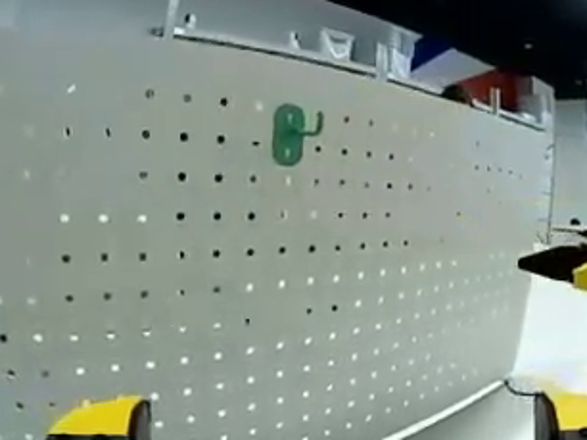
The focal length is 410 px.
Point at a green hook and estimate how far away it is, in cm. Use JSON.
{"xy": [292, 133], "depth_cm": 29.4}
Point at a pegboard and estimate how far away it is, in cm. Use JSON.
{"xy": [198, 264], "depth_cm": 26.2}
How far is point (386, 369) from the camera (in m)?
0.38
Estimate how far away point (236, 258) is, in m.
0.28
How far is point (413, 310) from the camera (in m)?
0.39
